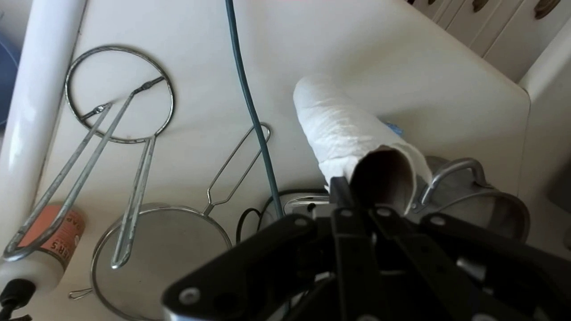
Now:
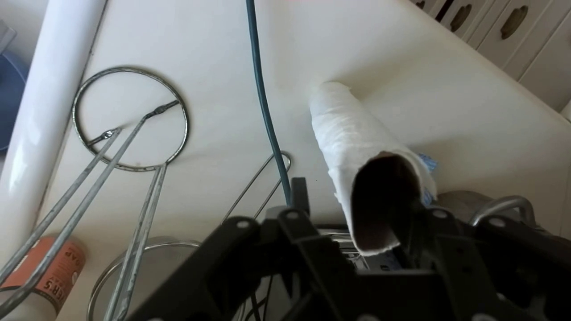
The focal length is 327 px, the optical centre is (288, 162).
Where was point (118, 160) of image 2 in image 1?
[111, 134]
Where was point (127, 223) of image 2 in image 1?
[121, 191]
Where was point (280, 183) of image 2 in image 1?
[260, 153]
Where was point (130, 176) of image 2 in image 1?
[122, 148]
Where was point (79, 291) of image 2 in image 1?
[81, 254]
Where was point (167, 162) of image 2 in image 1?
[155, 134]
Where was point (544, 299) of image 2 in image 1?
on the gripper
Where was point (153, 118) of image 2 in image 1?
[140, 94]
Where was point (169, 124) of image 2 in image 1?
[156, 99]
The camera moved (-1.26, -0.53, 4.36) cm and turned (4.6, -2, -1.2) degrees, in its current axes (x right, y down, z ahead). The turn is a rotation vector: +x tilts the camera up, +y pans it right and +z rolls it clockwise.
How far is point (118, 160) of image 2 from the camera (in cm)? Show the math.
Match in image 1: (111, 134)
Lens distortion: small
Without the rotation = (111, 134) rotated by (-4.6, 2, 1.2) degrees = (127, 157)
Disparity in x = 127 - 118 = 9 px, too small to triangulate
Depth ≈ 38.4 cm
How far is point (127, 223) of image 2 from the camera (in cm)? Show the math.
Match in image 1: (121, 191)
Lens distortion: small
Without the rotation = (121, 191) rotated by (-4.6, 2, 1.2) degrees = (133, 214)
Disparity in y = 214 - 223 = -9 px, too small to triangulate
Depth ≈ 43.2 cm
